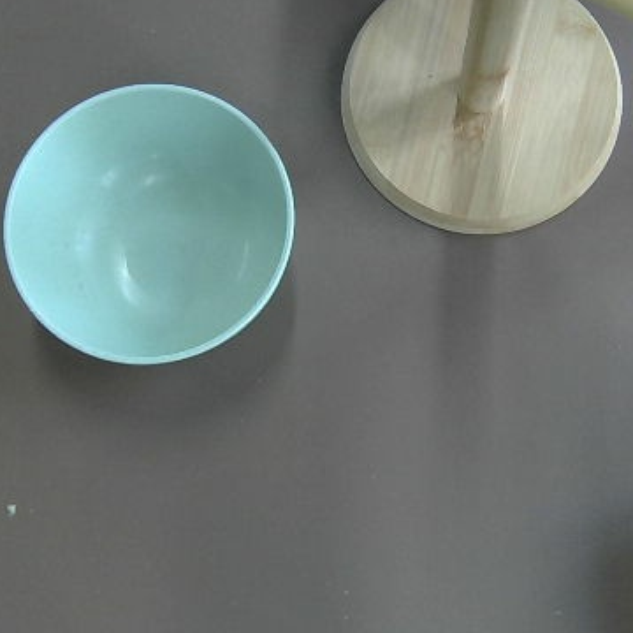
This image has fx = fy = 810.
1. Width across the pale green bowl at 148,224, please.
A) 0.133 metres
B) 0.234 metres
A
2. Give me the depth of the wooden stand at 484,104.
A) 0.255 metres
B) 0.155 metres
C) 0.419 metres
C
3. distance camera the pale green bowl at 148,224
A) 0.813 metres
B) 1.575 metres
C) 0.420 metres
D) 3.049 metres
C
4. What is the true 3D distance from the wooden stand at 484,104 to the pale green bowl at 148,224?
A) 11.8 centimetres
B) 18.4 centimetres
B
